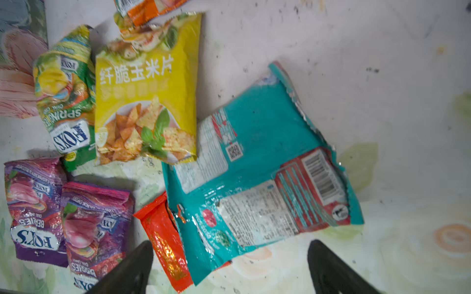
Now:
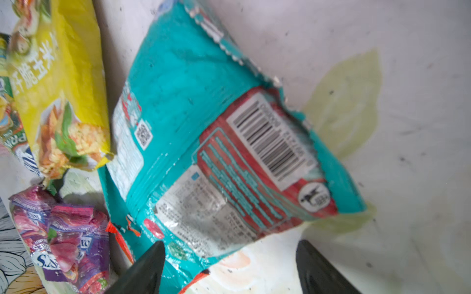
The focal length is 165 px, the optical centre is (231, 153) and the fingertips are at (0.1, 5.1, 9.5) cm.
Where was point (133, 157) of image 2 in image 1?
[218, 163]
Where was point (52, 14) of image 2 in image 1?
[175, 48]
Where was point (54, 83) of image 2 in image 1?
[148, 89]
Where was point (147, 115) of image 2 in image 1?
[243, 140]
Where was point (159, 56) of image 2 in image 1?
[261, 109]
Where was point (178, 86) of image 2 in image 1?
[273, 132]
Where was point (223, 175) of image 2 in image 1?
[289, 190]
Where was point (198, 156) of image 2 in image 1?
[276, 175]
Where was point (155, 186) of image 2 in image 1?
[231, 187]
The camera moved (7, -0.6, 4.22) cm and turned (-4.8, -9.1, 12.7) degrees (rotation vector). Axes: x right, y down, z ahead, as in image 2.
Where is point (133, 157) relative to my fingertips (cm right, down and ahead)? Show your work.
Match in image 1: (218, 163)
Lens distortion: small
Corrected for the turn = (218, 163) rotated by (4.8, 9.1, -12.7) degrees = (245, 149)
Disparity in x = 245 − 133 = 112 px
Pixels from centre = 245 − 231 = 14 px
Depth = (focal length × move right − pixels from centre × move ahead) / disparity = (165 × 7 − 14 × 4.22) / 112 = (1155 − 59.08) / 112 = 1095.92 / 112 = 9.8 cm
Right of the camera = (x − centre x) × depth / focal length = (133 − 231) × 9.8 / 165 = -5.8 cm
Down from the camera = (y − centre y) × depth / focal length = (157 − 153) × 9.8 / 165 = 0.2 cm
From the fingertips = (right, down, depth) − fingertips = (-5.8, 0.2, 9.8) − (0.1, 5.1, 9.5) = (-5.9, -4.9, 0.3) cm
Would closing now pinch that exact spot? no
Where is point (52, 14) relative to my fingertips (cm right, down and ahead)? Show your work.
Match in image 1: (175, 48)
Lens distortion: small
Corrected for the turn = (175, 48) rotated by (4.8, 9.1, -12.7) degrees = (178, 46)
Disparity in x = 178 − 52 = 126 px
Pixels from centre = 178 − 231 = -53 px
Depth = (focal length × move right − pixels from centre × move ahead) / disparity = (165 × 7 − (-53) × 4.22) / 126 = (1155 − (-223.66)) / 126 = 1378.66 / 126 = 10.9 cm
Right of the camera ≈ -11.8 cm
Down from the camera ≈ -8.6 cm
From the fingertips = (right, down, depth) − fingertips = (-11.8, -8.6, 10.9) − (0.1, 5.1, 9.5) = (-11.9, -13.7, 1.4) cm
Would closing now pinch that exact spot? no
